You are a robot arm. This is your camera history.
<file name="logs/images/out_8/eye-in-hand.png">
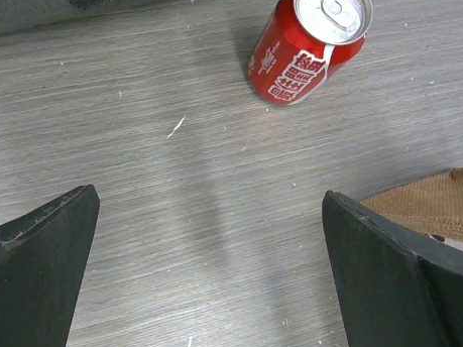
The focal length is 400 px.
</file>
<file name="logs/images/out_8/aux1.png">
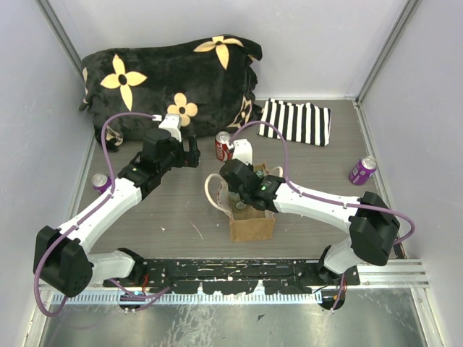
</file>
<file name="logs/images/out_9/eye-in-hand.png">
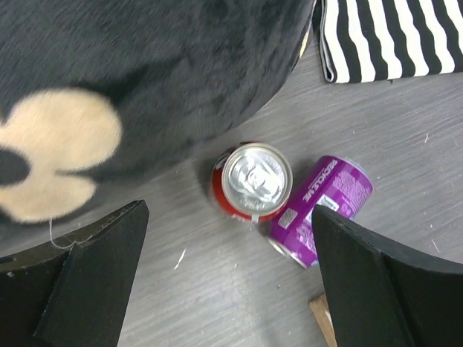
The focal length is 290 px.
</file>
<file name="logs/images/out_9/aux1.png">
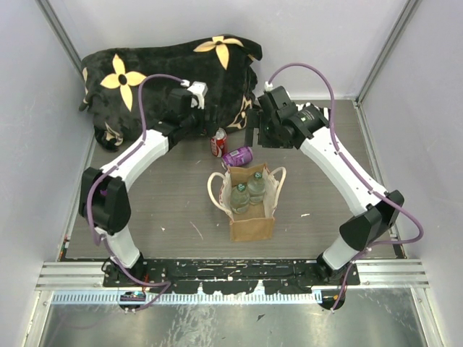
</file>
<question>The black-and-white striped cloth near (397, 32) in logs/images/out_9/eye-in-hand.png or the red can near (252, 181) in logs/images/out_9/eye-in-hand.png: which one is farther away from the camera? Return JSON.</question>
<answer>{"answer": "black-and-white striped cloth"}</answer>
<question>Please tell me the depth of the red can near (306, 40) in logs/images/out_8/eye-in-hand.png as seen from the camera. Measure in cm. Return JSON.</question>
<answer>{"answer_cm": 25.1}</answer>
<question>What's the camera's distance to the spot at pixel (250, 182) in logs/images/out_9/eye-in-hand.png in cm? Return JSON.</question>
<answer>{"answer_cm": 21.6}</answer>
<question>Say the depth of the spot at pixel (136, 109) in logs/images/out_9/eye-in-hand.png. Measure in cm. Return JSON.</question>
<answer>{"answer_cm": 13.7}</answer>
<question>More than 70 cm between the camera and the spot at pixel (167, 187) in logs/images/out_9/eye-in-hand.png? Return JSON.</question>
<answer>{"answer": false}</answer>
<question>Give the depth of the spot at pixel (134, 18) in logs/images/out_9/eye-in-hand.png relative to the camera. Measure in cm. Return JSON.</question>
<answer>{"answer_cm": 10.8}</answer>
